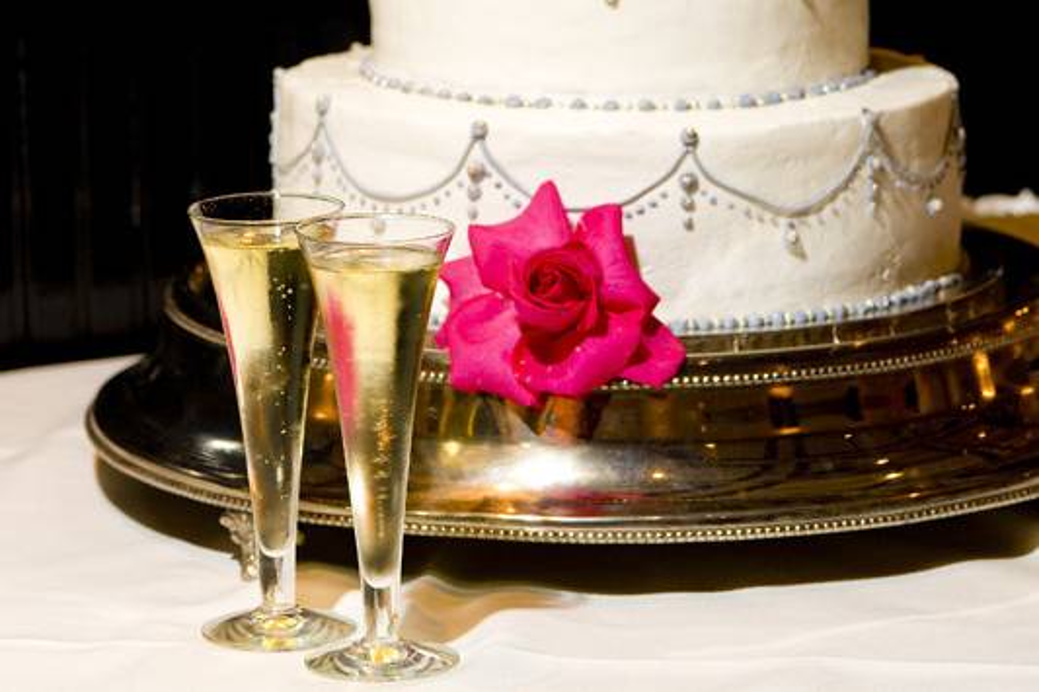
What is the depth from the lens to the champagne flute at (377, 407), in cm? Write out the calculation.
Edges: (374, 213), (380, 682)
True span across the line of sight ≈ 39.3 cm
Span in the image = √((380 − 374)² + (682 − 213)²) = 469 px
Focal length ≈ 3790 px
Distance from the camera = focal length × true span / span in the image = 3790 × 39.3 / 469 = 317.6 cm
